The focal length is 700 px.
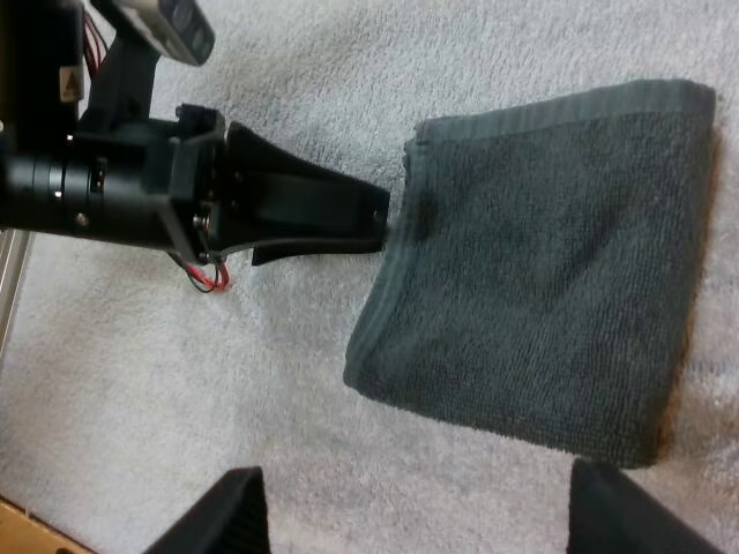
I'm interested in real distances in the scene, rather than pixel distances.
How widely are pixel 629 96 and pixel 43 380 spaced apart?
454 millimetres

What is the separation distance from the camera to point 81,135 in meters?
0.30

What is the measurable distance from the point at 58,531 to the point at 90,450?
0.224 ft

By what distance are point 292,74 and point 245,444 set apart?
0.23 m

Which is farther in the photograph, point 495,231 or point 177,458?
point 177,458

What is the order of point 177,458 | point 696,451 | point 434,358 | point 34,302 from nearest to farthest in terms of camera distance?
1. point 696,451
2. point 434,358
3. point 177,458
4. point 34,302

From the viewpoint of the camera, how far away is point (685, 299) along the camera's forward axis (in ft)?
0.93

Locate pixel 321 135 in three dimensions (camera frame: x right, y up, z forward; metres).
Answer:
(-0.034, 0.091, 0.419)

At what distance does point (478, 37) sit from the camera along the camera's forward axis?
36.9cm

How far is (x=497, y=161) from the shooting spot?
34.3 centimetres

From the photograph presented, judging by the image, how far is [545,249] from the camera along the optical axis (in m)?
0.32

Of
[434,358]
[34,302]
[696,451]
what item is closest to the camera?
[696,451]

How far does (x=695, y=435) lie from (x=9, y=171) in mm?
301

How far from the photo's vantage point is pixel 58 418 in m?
0.52

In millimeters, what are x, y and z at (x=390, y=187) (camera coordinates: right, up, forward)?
(7, 55, 382)

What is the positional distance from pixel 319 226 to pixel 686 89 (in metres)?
0.17

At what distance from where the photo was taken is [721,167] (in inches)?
11.37

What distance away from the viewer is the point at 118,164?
0.978ft

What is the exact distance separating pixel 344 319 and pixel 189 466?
14.0 cm

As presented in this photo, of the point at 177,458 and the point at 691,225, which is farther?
the point at 177,458

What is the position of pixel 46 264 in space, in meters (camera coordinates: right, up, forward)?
(-0.263, 0.019, 0.562)

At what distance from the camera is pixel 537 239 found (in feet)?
1.05
